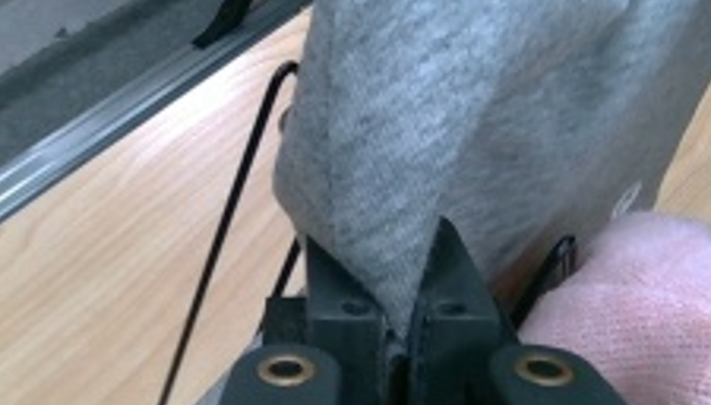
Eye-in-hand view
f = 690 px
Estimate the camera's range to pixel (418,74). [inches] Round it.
~3 in
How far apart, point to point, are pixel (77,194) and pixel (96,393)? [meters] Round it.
~0.13 m
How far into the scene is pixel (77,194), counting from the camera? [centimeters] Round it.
~39 cm
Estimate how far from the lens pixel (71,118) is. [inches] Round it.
~48 in
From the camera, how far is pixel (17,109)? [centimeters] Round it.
~123 cm
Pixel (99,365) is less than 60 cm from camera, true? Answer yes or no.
yes
